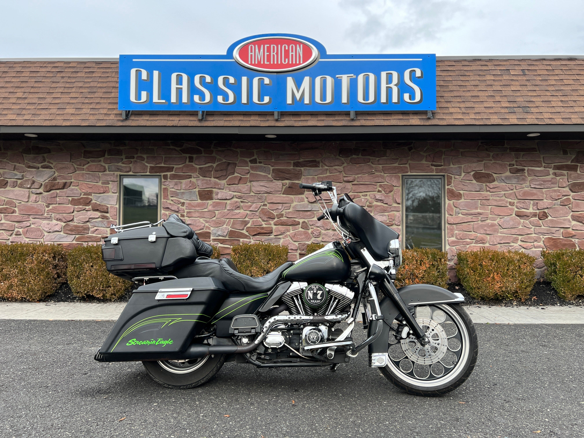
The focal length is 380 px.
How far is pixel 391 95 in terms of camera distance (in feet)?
21.2

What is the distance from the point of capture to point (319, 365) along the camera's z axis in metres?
2.76

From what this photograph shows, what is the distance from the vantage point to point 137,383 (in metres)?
3.03

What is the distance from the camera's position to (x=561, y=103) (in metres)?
6.53

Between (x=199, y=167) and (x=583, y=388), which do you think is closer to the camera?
(x=583, y=388)

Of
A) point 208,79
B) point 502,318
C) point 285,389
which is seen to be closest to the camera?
point 285,389

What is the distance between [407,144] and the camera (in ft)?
22.9

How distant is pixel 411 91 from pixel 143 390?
5.95m

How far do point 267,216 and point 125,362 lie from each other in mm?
4026

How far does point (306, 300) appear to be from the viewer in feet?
9.17

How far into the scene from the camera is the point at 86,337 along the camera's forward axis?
4227mm

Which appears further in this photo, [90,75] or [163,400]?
[90,75]

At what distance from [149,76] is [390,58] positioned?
4.19m

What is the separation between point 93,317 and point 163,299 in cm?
293

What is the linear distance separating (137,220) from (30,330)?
111 inches

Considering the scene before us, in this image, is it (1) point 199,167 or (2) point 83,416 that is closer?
(2) point 83,416

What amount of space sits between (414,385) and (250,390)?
4.07 feet

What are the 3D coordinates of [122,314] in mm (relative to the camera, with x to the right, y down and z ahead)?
(-1281, 720, 2834)

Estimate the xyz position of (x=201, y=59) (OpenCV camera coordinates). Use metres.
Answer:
(-1.58, -2.79, 6.56)

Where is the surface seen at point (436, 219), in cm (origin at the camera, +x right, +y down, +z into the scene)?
(269, 0, 700)

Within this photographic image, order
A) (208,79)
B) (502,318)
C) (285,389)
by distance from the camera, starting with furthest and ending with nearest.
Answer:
(208,79)
(502,318)
(285,389)

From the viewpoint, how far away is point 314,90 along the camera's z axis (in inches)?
256

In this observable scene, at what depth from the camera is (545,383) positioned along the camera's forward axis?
3023 mm
